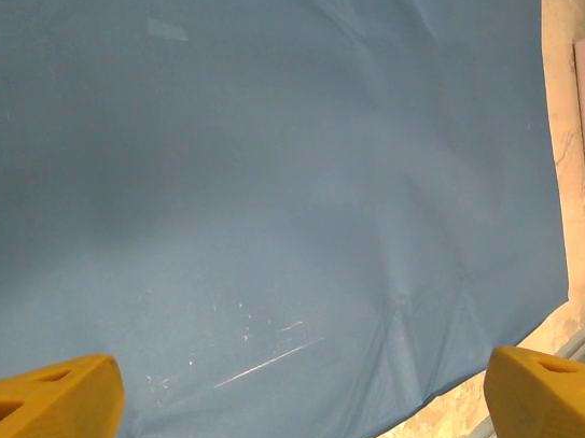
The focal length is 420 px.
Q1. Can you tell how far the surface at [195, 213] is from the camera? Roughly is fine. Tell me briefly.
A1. Roughly 17cm from the viewpoint.

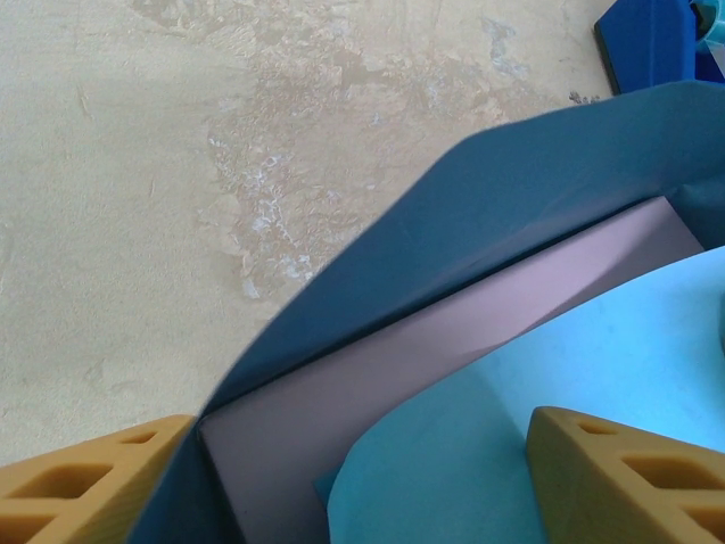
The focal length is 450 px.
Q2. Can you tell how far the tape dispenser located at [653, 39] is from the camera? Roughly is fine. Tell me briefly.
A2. Roughly 34cm from the viewpoint.

